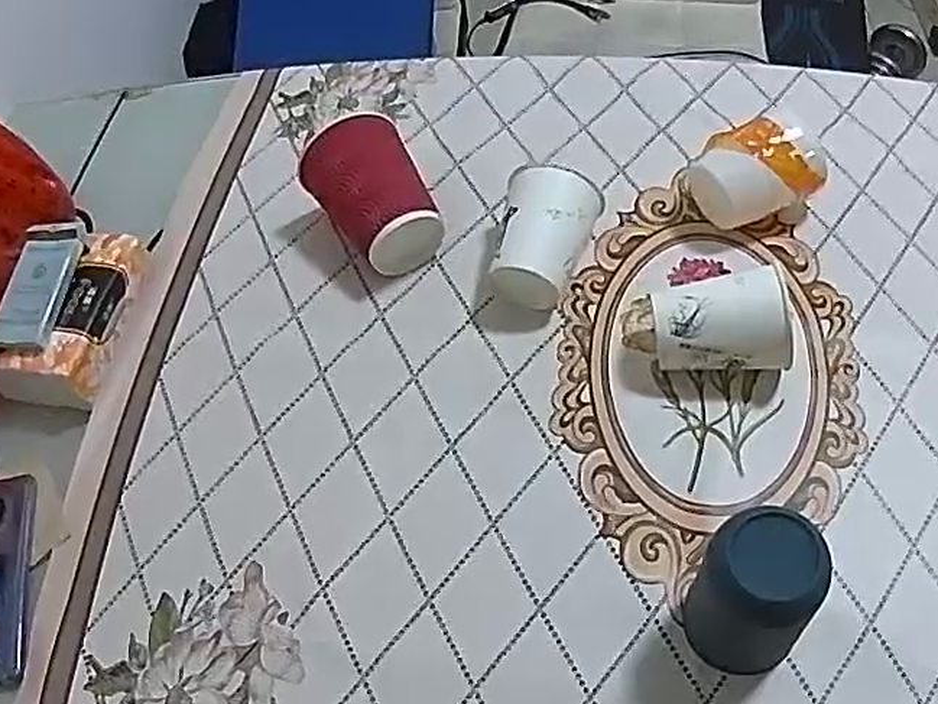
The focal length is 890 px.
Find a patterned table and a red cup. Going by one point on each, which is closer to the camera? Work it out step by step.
Patterned table: pixel (402, 607), depth ≈ 53.0 cm
Red cup: pixel (369, 191), depth ≈ 61.1 cm
Depths: 53.0 < 61.1
Closer: patterned table
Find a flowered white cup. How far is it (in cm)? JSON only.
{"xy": [723, 321], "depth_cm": 55.5}
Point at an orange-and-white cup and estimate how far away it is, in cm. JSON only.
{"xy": [756, 169], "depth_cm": 61.4}
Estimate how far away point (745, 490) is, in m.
0.560
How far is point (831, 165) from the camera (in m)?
0.699
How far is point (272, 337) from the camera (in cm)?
63.2
